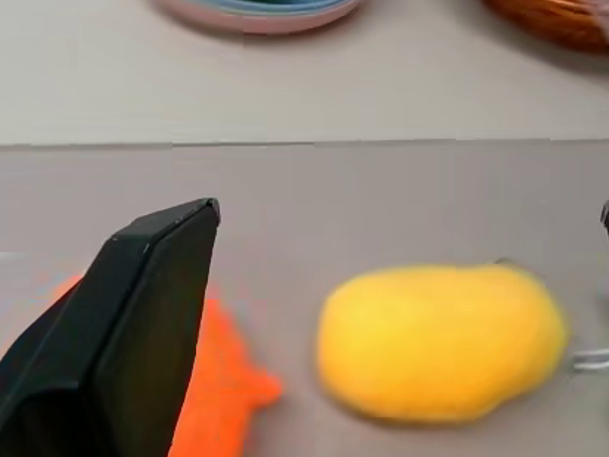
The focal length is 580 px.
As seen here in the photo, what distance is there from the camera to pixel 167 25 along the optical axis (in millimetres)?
401

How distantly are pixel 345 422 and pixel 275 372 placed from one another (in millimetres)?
36

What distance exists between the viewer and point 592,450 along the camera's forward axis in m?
0.236

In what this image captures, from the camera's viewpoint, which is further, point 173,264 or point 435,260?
point 435,260

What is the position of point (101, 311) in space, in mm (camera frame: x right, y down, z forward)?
(-23, 9, 68)

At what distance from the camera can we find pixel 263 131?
1.125 ft

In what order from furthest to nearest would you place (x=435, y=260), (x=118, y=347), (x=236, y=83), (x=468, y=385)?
(x=236, y=83), (x=435, y=260), (x=468, y=385), (x=118, y=347)

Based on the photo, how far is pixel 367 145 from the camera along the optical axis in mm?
343

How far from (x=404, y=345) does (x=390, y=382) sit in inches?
0.60

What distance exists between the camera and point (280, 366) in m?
0.251

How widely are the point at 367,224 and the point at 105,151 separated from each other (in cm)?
14.8

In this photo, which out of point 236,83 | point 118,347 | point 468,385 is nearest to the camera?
point 118,347

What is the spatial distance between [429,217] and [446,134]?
73mm

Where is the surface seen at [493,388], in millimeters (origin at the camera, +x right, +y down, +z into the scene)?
(73, 62, 223)

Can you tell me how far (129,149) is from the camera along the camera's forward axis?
32.6cm

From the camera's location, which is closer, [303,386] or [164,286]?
[164,286]

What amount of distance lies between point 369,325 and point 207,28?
267 millimetres

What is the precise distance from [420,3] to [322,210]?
0.772ft

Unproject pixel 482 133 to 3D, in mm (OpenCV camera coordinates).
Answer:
(114, -60, 358)

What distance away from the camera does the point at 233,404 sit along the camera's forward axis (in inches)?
8.48

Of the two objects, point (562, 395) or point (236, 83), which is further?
point (236, 83)

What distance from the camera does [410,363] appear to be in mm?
223

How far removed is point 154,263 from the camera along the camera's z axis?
0.247 ft
